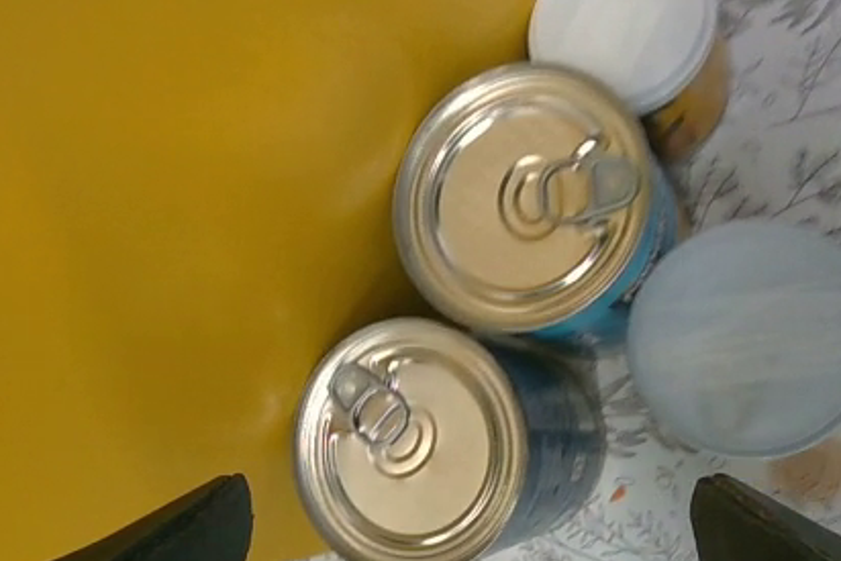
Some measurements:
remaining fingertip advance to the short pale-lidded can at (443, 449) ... 3 inches
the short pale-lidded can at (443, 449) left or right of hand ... Left
